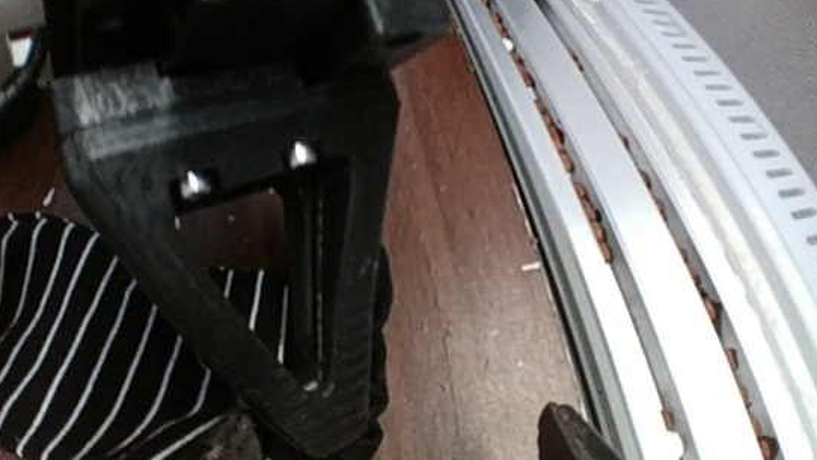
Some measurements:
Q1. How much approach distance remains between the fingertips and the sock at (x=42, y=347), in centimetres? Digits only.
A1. 2.8

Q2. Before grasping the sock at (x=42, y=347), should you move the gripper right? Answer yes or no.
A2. No

